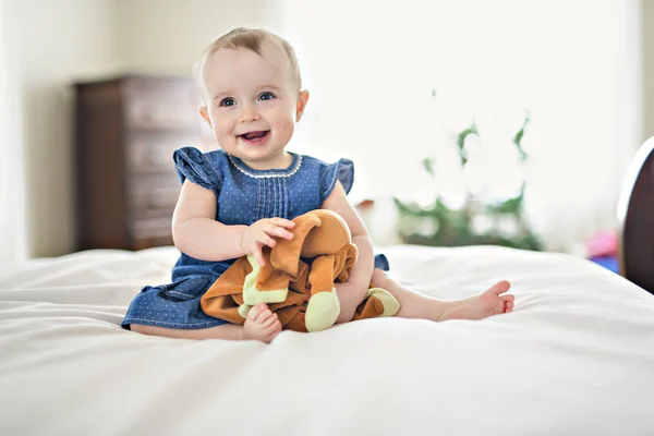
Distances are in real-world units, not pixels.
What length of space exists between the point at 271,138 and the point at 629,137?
3349 mm

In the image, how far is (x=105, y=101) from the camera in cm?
427

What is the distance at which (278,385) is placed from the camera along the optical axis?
2.70ft

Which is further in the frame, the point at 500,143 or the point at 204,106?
the point at 500,143

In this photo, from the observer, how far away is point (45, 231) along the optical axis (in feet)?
14.2

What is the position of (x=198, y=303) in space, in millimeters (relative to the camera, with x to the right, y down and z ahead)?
(-213, 142, 1200)

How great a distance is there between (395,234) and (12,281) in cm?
311

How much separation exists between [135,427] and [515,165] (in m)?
3.78

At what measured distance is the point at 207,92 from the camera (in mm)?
1299

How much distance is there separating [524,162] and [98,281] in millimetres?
3173

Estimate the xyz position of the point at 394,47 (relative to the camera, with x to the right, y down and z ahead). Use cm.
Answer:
(41, -104, 441)

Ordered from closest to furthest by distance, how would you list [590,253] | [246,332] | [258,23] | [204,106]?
[246,332], [204,106], [590,253], [258,23]

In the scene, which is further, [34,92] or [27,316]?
[34,92]

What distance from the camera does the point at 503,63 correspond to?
422 cm

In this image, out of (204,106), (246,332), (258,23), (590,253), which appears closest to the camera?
(246,332)

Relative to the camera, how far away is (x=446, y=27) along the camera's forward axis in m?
4.32

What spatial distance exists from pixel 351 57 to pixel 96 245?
1.95 meters

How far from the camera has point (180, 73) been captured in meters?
4.69

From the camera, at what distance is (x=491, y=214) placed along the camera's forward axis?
4.19m

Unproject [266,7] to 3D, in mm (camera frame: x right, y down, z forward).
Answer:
(-399, -1391, 4766)

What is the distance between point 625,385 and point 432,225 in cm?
343

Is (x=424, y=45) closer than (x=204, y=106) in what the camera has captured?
No

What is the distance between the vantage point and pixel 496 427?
719 mm
